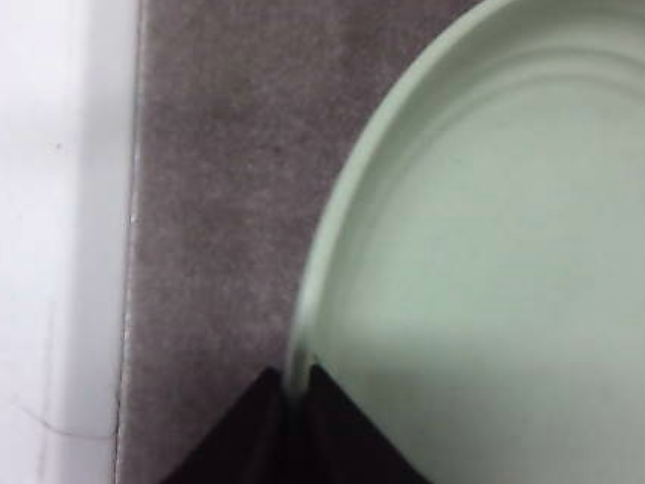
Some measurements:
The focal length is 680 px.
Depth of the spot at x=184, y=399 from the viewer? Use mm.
175 mm
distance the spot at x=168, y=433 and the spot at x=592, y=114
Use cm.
12.8 cm
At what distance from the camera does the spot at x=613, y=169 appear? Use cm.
16.6 cm
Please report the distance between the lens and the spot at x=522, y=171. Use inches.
6.1 in
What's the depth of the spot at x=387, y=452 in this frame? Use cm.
9.1 cm
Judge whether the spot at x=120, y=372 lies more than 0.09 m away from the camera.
yep
